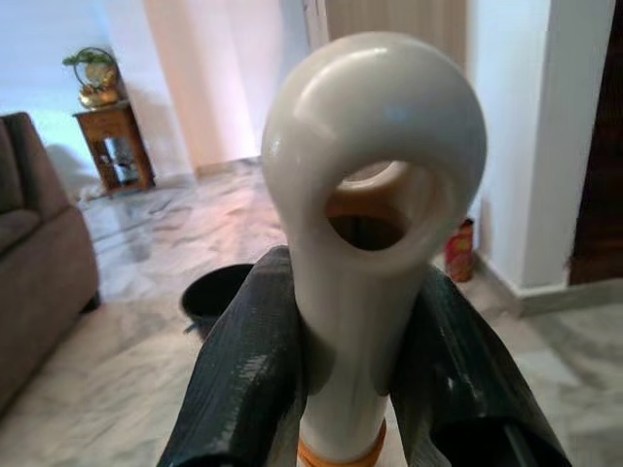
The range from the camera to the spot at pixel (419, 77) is 7.7cm.
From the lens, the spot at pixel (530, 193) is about 100.4cm away.
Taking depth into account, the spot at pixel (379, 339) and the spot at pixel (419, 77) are 5.0cm apart.
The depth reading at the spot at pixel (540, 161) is 95.5cm.
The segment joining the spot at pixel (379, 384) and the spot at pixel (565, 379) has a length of 109.6cm.
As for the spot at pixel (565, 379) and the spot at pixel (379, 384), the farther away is the spot at pixel (565, 379).
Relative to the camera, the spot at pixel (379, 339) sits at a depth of 6.6cm.
